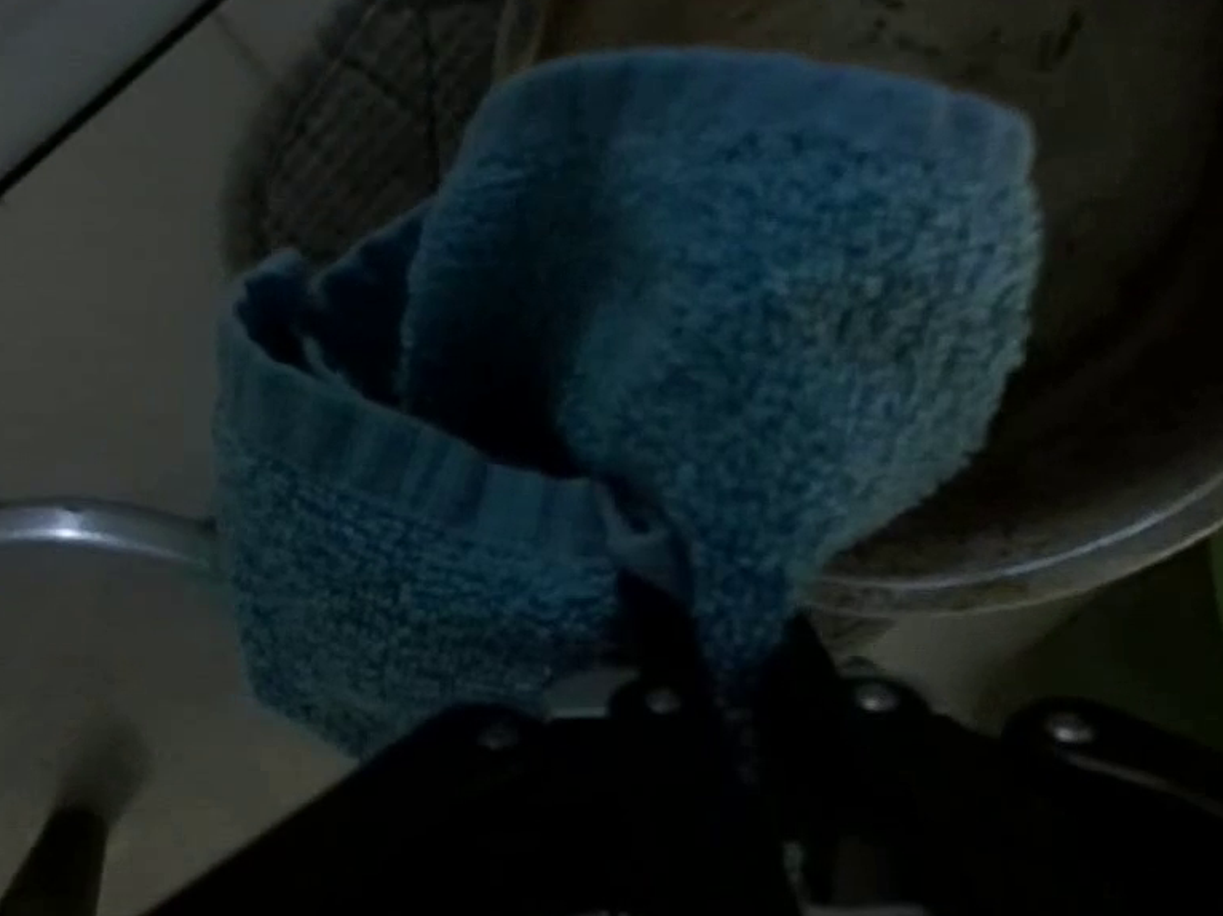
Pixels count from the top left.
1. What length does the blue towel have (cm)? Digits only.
10.2
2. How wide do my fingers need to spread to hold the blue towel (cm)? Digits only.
6.1
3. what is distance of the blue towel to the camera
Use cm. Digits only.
13.4
